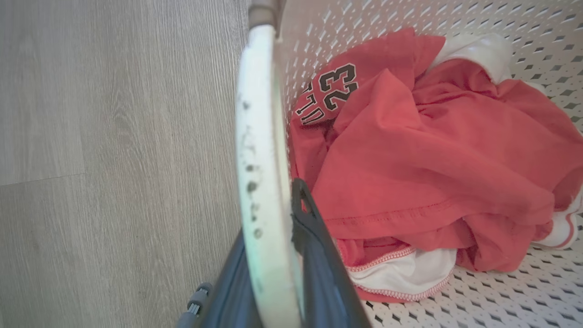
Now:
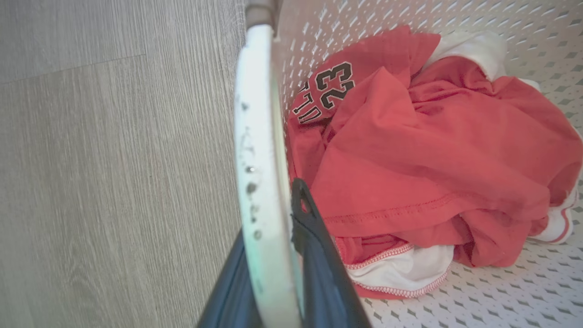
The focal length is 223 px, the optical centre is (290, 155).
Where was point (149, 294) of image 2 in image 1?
[168, 125]
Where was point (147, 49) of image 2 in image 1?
out of view
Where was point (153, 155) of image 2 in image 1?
[176, 38]
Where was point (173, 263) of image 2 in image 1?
[185, 104]
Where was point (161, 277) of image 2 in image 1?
[177, 114]
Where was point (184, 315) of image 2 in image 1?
[190, 139]
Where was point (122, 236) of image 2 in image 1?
[153, 87]
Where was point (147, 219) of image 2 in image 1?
[170, 77]
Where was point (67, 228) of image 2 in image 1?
[116, 82]
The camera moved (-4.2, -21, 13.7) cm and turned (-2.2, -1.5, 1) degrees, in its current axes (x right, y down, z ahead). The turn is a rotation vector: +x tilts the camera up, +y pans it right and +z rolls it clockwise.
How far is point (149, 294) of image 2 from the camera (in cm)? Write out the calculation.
In image 1: (168, 125)
Lens distortion: small
Corrected for the turn = (168, 125) rotated by (2.2, 1.5, -1) degrees = (174, 119)
Parallax in y = 119 − 294 = -175 px
Pixels from centre = 119 − 155 = -36 px
Depth = (focal length × move down − pixels from centre × move ahead) ÷ parallax = (223 × (-21) − (-36) × 13.7) ÷ (-175) = (-4683 − (-493.2)) ÷ (-175) = -4189.8 ÷ (-175) = 23.9 cm
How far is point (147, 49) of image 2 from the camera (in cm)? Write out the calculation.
In image 1: out of view, so can't triangulate
Depth ≈ 23.9 cm
